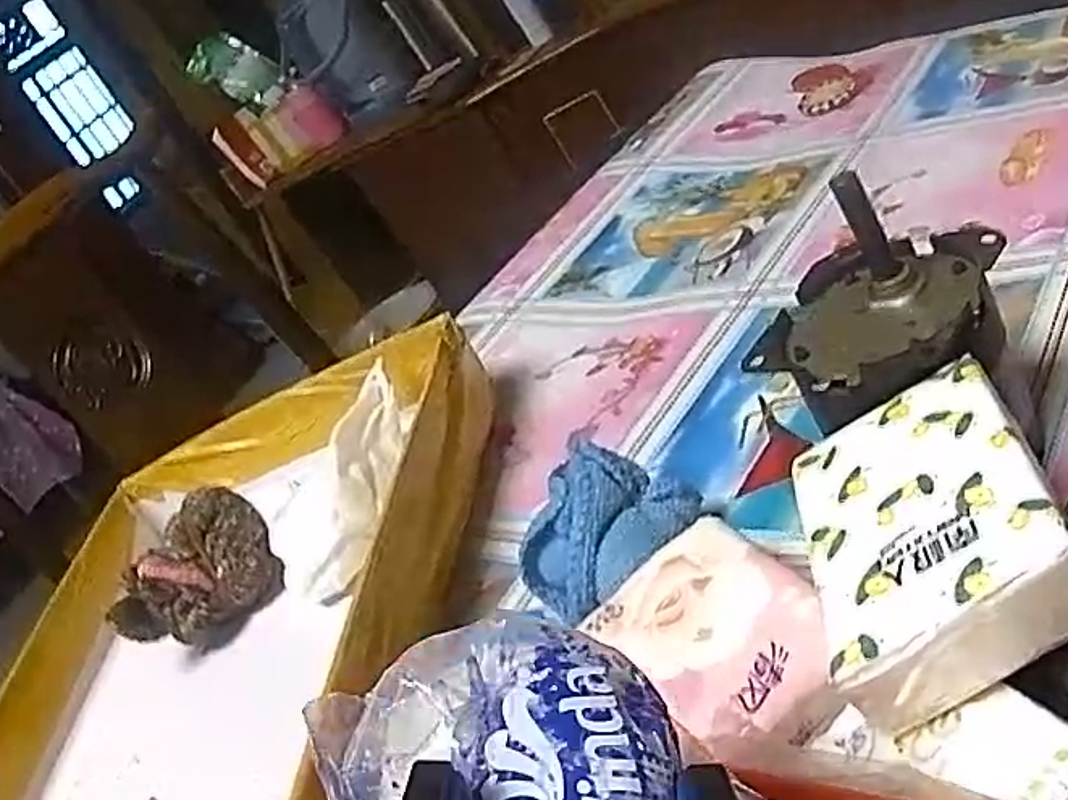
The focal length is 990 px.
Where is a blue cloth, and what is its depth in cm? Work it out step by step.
Pixel: (605, 519)
Edges: (522, 577), (645, 472)
Apparent size = √((645 − 522)² + (577 − 472)²) = 162 px
Real size ≈ 5.0 cm
Depth = focal length × real size / apparent size = 990 × 5.0 / 162 = 30.6 cm
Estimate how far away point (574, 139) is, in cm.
157.7
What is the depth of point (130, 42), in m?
2.01
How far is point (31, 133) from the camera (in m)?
3.27
